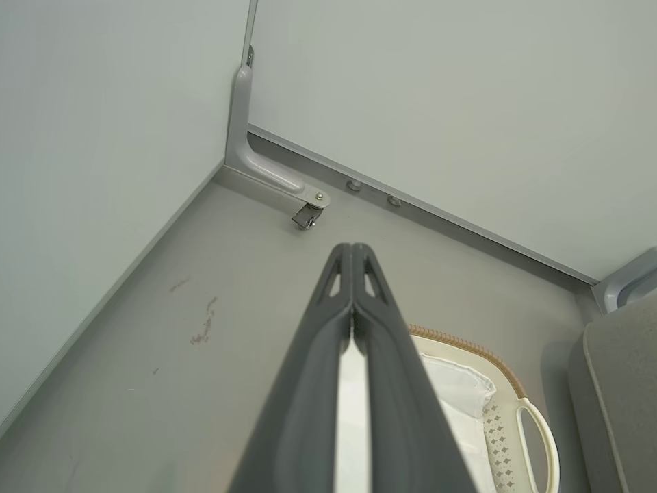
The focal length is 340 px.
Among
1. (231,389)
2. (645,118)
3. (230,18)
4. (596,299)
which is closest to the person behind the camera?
(230,18)

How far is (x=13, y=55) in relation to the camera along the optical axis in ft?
0.57

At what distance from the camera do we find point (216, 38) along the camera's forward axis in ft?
1.25

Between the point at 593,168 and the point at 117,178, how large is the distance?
2.474ft

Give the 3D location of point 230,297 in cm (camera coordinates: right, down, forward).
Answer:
(-15.4, 8.1, 54.0)

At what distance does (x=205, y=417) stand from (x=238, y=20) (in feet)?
1.67

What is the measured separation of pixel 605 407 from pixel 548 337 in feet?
0.76

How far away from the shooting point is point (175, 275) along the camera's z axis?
1.742 feet

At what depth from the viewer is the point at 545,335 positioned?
0.71 m

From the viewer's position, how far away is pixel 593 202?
0.64m

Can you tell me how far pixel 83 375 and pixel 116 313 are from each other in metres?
0.09

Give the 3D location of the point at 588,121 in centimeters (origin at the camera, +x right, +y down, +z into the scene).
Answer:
(44.5, -21.4, 53.5)

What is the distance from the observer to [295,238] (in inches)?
25.73

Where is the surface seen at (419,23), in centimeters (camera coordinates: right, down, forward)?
(14.1, -34.3, 49.2)

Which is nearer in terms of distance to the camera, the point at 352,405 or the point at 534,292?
the point at 352,405

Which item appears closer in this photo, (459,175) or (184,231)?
(184,231)

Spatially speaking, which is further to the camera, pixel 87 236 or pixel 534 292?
pixel 534 292

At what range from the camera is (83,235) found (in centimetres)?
31.1

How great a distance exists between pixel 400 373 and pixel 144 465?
451 mm

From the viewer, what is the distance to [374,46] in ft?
1.74

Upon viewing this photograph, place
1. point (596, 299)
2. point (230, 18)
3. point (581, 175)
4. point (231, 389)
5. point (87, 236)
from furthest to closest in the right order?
point (596, 299) > point (581, 175) > point (231, 389) > point (230, 18) > point (87, 236)

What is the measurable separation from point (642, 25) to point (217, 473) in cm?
82.5

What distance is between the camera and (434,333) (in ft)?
1.43
